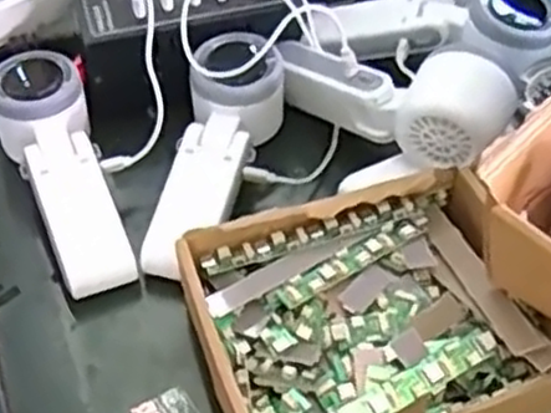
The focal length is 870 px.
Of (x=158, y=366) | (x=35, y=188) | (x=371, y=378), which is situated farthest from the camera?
(x=35, y=188)

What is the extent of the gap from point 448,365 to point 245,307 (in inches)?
4.09

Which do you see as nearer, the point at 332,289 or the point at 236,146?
the point at 332,289

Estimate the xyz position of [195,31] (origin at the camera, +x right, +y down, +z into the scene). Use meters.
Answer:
(-0.051, -0.111, 0.552)

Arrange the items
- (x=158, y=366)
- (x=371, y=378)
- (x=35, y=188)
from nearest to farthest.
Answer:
(x=371, y=378), (x=158, y=366), (x=35, y=188)

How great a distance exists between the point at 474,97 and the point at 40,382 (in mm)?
276

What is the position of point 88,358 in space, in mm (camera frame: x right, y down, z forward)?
(-100, 82, 459)

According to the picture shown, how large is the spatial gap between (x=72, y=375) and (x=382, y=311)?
16.4 centimetres

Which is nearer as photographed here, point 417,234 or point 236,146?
point 417,234

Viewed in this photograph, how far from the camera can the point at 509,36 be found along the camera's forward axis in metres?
0.555

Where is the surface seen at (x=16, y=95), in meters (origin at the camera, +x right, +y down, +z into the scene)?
(-0.159, -0.068, 0.525)

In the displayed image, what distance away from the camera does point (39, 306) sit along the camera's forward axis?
18.87 inches

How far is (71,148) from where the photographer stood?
20.27 inches

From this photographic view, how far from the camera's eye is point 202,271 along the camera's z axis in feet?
1.517

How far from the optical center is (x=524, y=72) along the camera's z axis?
52.8 cm

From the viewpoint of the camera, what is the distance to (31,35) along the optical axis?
56.2 centimetres

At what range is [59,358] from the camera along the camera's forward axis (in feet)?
1.489

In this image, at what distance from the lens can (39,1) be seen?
57.4 cm

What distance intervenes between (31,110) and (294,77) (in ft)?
0.549

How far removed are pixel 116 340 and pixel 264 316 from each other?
0.088 metres

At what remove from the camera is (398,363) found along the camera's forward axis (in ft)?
1.391
